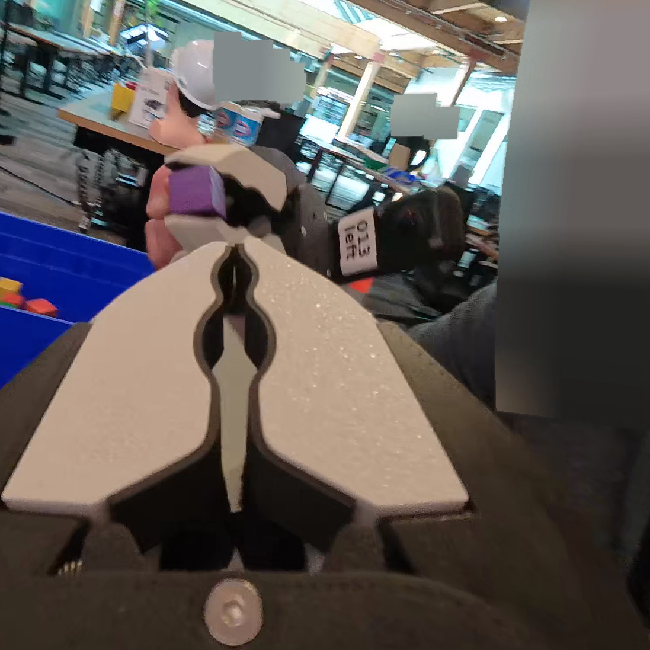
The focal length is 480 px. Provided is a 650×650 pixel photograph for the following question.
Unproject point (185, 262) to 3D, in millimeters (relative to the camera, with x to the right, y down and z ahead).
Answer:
(-35, -15, 107)

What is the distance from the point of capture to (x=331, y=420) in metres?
0.077

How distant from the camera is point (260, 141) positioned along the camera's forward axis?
212.9 cm

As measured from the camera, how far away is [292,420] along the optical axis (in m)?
0.076

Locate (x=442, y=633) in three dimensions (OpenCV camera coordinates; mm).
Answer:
(10, 30, 54)

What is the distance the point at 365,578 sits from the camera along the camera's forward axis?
0.184ft

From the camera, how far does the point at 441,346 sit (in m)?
0.505

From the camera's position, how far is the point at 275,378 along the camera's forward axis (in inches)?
3.25

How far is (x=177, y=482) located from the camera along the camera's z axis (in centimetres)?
6.7

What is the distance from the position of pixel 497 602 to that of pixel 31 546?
0.054 meters

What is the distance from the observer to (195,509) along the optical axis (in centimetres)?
7.4

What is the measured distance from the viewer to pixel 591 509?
37.1cm

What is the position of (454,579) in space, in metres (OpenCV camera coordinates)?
(0.013, 0.029, 0.062)
